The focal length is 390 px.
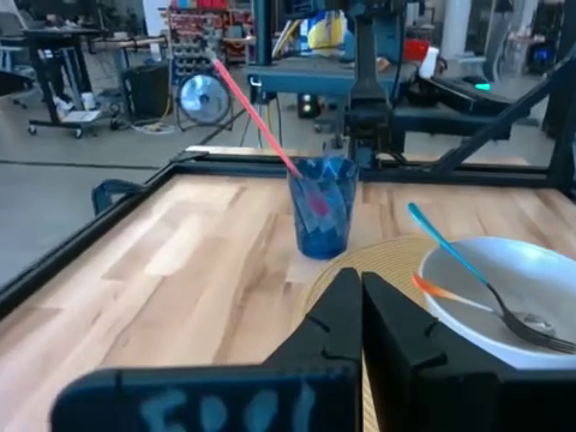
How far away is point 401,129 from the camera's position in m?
0.974

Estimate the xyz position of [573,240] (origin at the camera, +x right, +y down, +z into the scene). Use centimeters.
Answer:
(40.2, 3.5, 50.6)

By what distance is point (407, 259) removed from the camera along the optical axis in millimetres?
483

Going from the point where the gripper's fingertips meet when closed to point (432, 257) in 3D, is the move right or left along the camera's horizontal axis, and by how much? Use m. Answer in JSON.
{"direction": "right", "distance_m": 0.123}

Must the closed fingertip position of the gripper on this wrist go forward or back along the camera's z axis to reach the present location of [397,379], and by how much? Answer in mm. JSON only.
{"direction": "back", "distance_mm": 39}

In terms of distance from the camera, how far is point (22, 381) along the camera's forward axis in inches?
13.85

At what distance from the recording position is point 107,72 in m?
4.634

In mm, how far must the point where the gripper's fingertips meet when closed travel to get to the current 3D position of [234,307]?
332

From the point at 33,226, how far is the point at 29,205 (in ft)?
1.145

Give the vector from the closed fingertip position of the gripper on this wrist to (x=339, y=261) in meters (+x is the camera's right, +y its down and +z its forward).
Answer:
(0.043, 0.036, 0.376)

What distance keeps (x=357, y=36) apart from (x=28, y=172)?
3494mm

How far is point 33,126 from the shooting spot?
15.090 feet

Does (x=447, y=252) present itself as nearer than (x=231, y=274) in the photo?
Yes

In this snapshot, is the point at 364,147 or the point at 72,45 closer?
the point at 364,147

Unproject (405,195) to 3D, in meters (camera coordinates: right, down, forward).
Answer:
(0.205, -0.037, 0.662)

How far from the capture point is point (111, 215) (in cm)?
60.0

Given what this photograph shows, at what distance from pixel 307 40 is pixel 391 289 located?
1.379m

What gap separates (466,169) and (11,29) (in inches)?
196.41

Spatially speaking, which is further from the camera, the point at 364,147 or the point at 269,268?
the point at 364,147

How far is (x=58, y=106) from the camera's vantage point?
4.397 metres

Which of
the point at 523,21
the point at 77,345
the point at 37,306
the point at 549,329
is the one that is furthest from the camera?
the point at 523,21

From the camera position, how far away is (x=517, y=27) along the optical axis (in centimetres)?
367.2

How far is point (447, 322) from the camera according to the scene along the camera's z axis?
0.969 feet

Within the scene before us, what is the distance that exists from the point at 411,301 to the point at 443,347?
2.1cm

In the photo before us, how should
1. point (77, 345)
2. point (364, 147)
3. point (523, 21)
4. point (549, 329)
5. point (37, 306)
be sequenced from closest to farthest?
point (549, 329)
point (77, 345)
point (37, 306)
point (364, 147)
point (523, 21)

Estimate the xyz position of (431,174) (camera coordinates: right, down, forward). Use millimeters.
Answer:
(265, -76, 694)

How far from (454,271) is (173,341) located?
290mm
